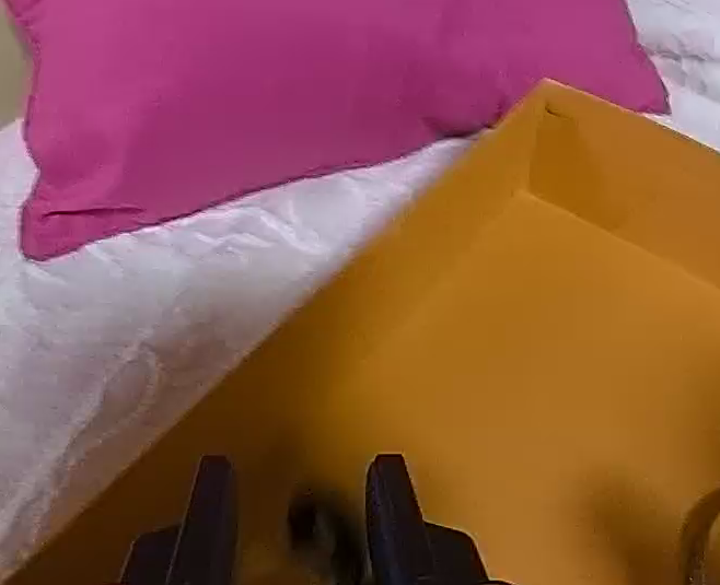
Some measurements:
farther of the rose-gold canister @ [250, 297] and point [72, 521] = No rose-gold canister in this image
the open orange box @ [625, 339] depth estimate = 24.9 centimeters
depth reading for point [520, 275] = 27.1 centimeters
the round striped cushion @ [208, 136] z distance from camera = Can't see any round striped cushion
